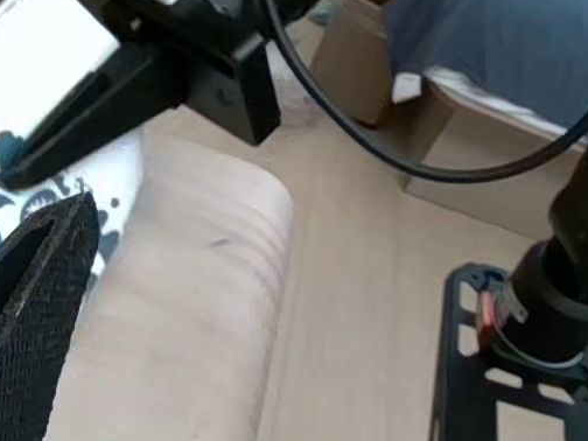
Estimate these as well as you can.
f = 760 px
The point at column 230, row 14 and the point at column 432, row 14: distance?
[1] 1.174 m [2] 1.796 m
[1] 1.174 m
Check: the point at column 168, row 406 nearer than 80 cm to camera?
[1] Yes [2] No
[1] Yes
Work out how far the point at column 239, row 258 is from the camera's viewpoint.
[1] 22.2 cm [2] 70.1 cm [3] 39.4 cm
[3] 39.4 cm
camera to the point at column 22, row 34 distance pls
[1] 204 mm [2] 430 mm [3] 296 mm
[3] 296 mm
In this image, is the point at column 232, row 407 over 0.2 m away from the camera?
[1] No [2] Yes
[2] Yes
